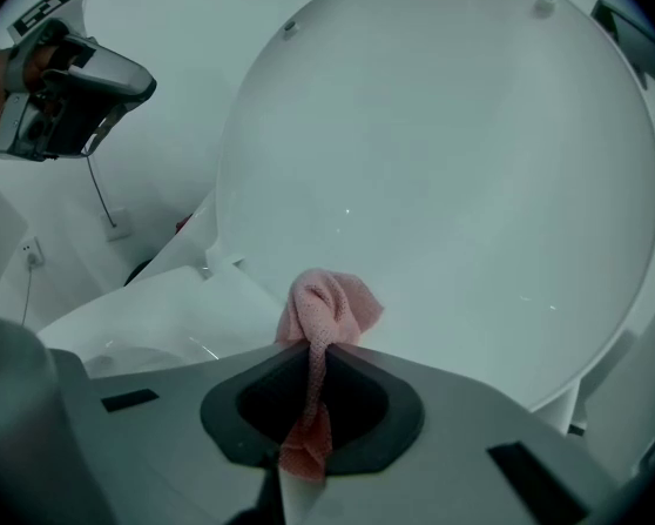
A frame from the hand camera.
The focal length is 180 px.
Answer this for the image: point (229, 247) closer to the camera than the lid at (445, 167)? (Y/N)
N

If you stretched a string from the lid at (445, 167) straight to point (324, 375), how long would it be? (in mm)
Around 143mm

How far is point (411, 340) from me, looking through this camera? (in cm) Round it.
Around 11cm

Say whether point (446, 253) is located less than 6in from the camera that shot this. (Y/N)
Y

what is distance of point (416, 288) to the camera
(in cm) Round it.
Around 11cm

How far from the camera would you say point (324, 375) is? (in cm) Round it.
Around 9cm

